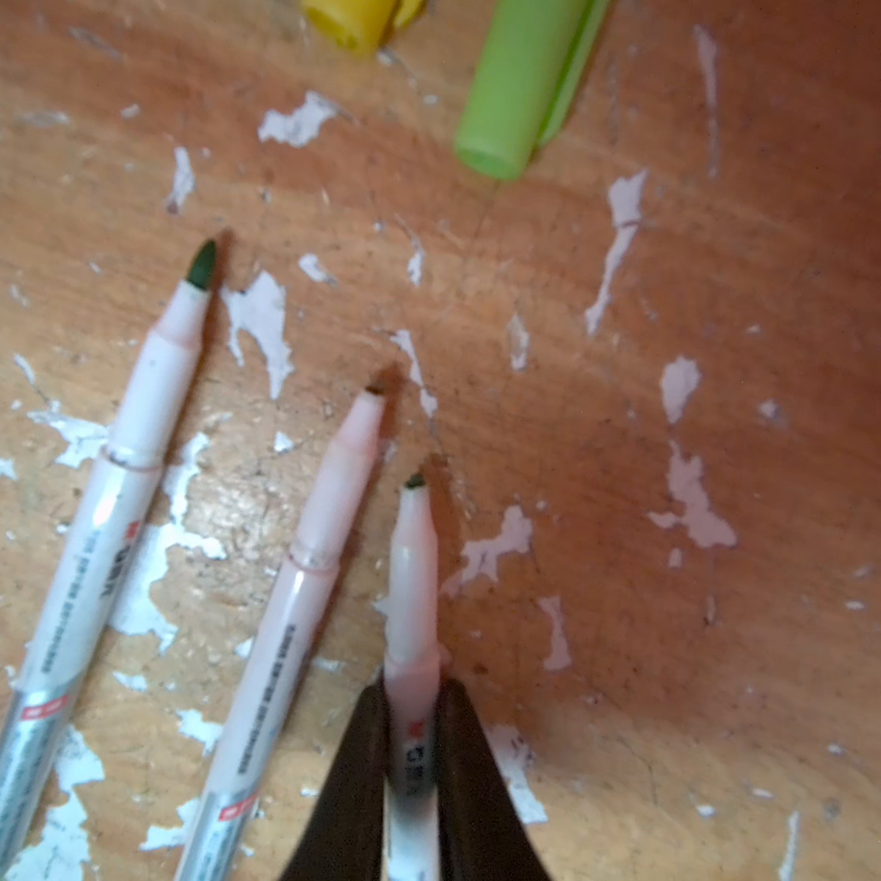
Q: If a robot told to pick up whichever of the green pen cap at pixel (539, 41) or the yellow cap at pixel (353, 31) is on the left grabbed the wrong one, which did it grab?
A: the green pen cap
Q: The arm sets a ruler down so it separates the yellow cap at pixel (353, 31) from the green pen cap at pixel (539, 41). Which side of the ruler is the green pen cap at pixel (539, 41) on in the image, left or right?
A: right
